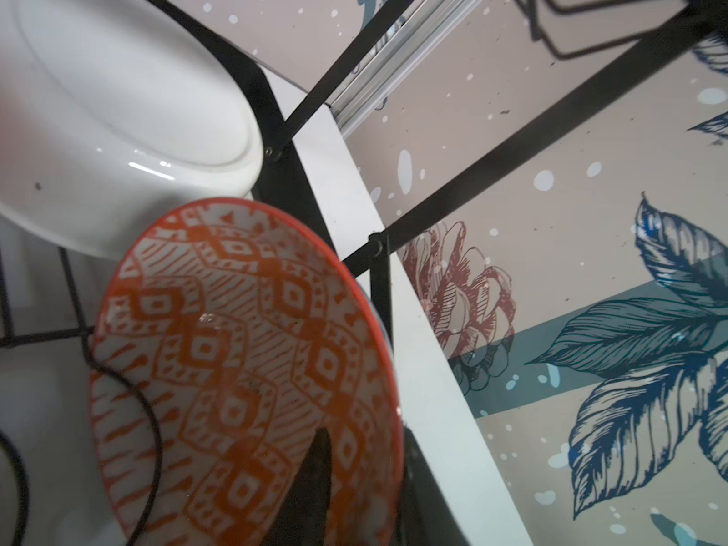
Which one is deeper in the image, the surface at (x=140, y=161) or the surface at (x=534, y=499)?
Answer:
surface at (x=534, y=499)
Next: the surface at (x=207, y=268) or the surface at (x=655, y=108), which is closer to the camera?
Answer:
surface at (x=207, y=268)
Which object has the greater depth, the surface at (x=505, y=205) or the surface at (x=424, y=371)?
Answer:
surface at (x=505, y=205)
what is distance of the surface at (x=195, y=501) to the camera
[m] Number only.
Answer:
0.109
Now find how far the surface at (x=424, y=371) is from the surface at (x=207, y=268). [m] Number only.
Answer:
0.282
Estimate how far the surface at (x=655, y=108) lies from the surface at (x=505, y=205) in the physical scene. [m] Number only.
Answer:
0.170
